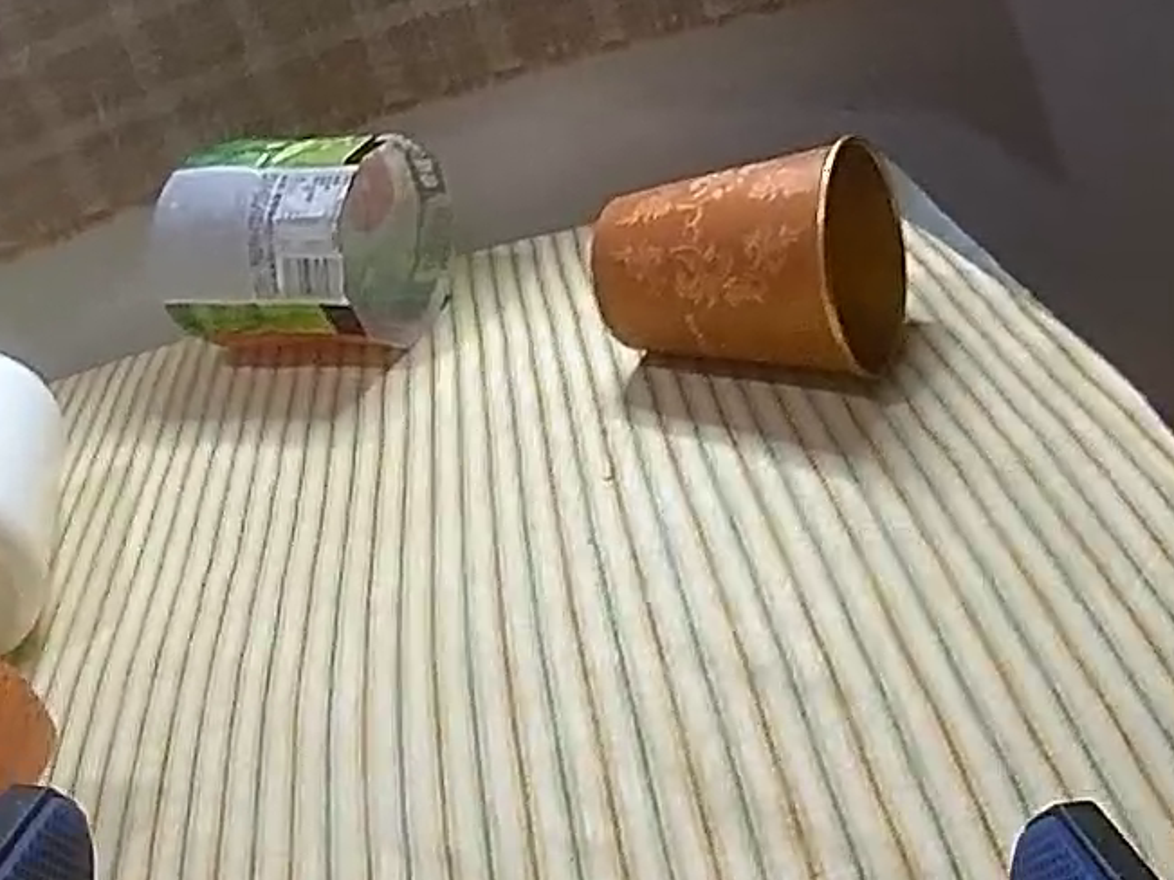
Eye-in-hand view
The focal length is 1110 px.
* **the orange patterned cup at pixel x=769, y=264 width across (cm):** 6.0
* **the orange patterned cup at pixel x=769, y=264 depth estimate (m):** 0.305
